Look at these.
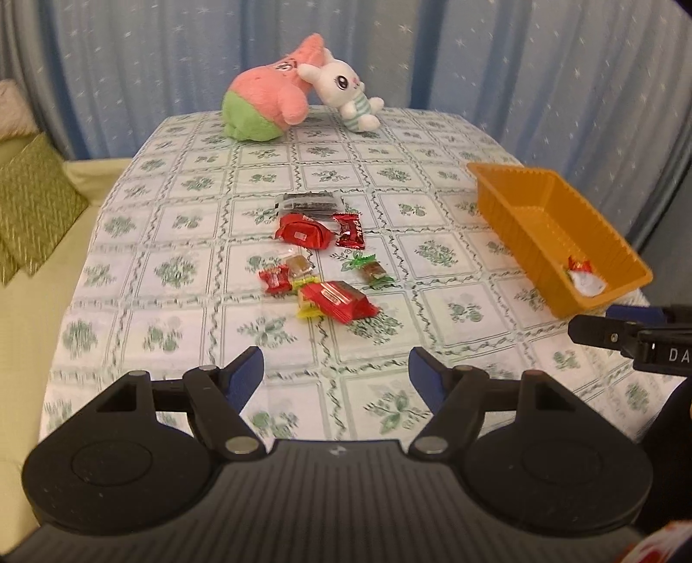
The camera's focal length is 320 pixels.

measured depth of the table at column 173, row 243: 353 millimetres
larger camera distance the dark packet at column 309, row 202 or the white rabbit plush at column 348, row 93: the white rabbit plush
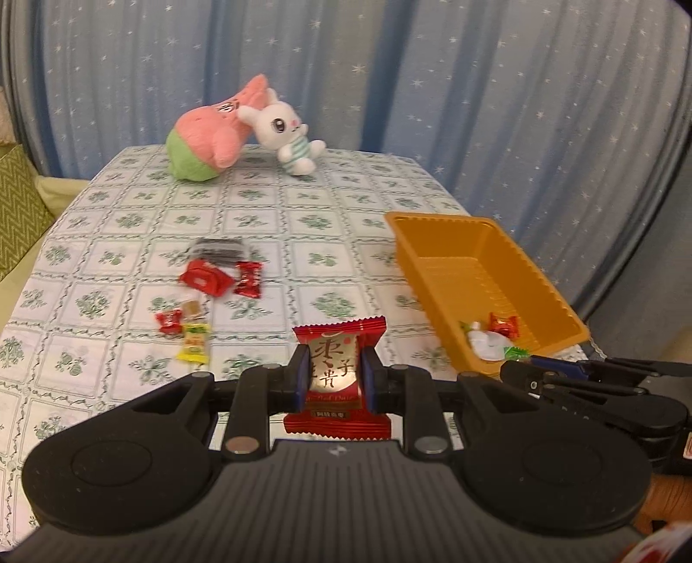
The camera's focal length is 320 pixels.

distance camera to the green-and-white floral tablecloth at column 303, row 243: 463 millimetres
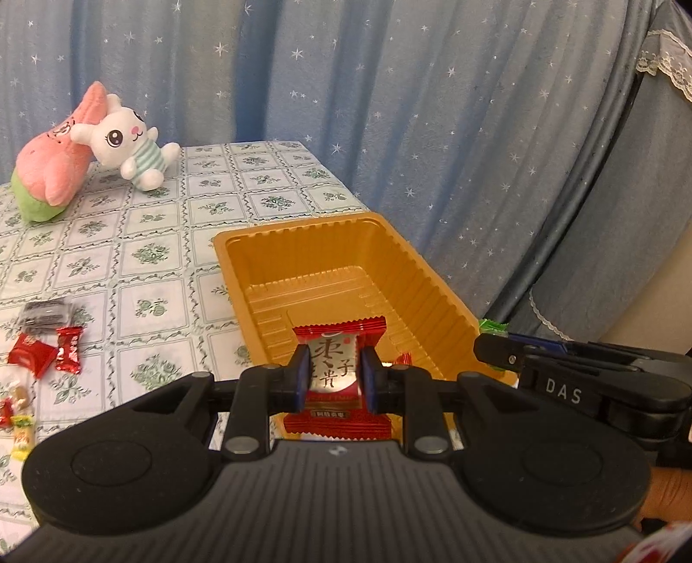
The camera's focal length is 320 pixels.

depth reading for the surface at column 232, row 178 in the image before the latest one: 589 millimetres
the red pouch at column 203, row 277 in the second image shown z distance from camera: 356 millimetres
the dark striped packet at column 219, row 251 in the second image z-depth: 393 millimetres
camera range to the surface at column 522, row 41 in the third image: 642 millimetres
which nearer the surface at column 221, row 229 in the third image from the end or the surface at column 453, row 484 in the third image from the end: the surface at column 453, row 484 in the third image from the end
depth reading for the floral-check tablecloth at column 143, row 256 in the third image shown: 362 millimetres
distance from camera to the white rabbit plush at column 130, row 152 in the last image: 412 millimetres
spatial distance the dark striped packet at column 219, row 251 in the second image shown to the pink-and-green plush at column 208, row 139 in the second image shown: 237 millimetres
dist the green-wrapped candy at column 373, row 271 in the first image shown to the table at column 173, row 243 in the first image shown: 237 millimetres
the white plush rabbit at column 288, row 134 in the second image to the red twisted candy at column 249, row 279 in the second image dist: 332 millimetres
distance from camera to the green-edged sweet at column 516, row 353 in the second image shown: 209 millimetres
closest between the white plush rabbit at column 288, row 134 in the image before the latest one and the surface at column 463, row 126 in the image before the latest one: the white plush rabbit at column 288, row 134 in the image before the latest one
